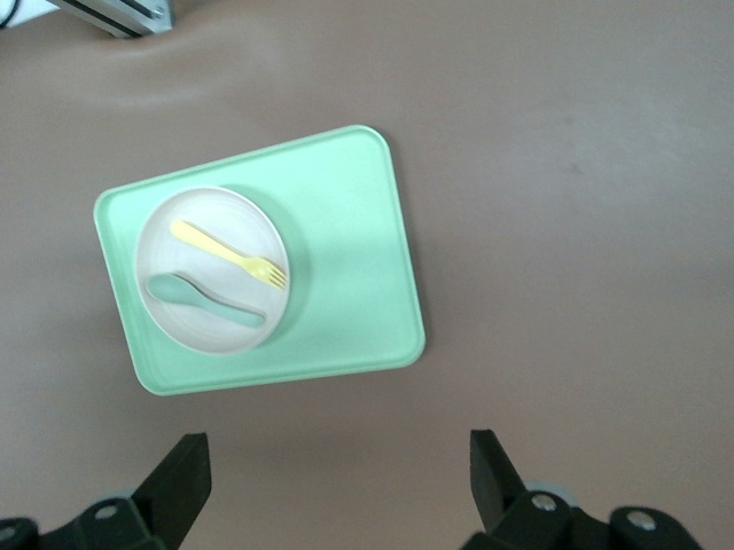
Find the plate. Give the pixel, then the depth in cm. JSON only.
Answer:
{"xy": [189, 327], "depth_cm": 53.7}

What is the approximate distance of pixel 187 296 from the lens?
0.53 m

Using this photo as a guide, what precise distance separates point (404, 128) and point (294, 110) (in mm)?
125

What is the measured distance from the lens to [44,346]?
23.91 inches

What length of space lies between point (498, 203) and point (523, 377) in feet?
0.62

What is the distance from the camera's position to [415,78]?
1.495 feet

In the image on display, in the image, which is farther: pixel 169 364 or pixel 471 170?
pixel 169 364

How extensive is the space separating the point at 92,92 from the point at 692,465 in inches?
31.25

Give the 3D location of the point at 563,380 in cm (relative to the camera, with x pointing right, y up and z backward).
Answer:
(20.5, -11.0, -46.8)

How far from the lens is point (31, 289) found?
59.8cm

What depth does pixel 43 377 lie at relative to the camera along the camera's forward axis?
61.4 centimetres

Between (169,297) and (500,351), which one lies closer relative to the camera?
(500,351)

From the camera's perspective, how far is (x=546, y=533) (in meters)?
0.09

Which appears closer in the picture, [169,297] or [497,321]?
[497,321]

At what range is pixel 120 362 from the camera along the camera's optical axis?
0.58m

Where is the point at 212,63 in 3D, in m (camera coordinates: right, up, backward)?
(-0.178, 0.242, -0.499)

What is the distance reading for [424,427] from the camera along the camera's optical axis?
508mm

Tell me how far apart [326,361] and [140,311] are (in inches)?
9.89
